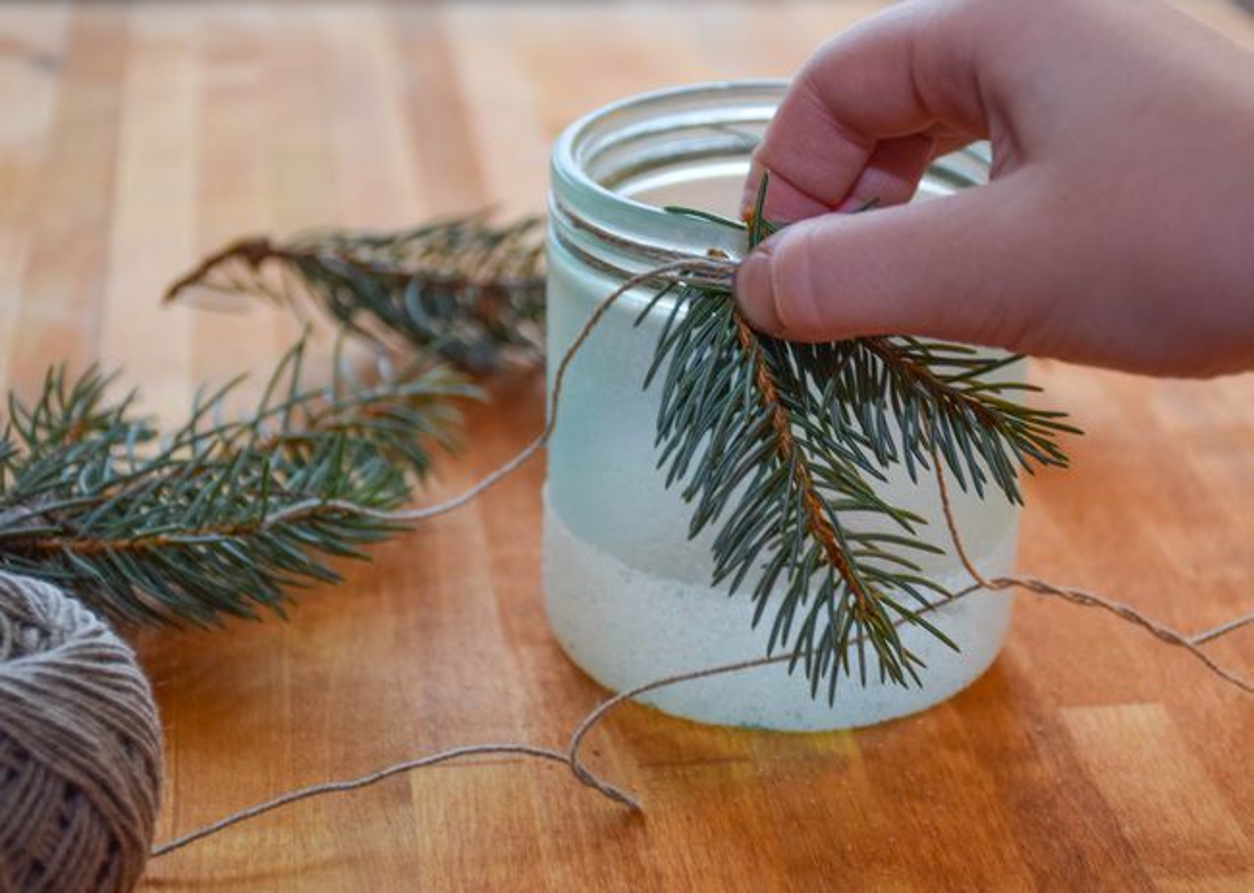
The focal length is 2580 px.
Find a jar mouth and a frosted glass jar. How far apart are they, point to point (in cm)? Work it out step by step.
Jar mouth: pixel (674, 164), depth ≈ 49.3 cm
Frosted glass jar: pixel (614, 458), depth ≈ 45.9 cm
Offset in the image plane ≈ 5.7 cm
Depth offset = 49.3 - 45.9 = 3.4 cm
Distance = √(offset in the image plane² + depth offset²) = √(5.7² + 3.4²) = 6.6 cm
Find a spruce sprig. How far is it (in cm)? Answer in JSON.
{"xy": [828, 465], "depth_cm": 44.3}
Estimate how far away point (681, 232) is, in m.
0.427
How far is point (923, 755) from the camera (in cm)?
46.6
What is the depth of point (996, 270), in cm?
38.7
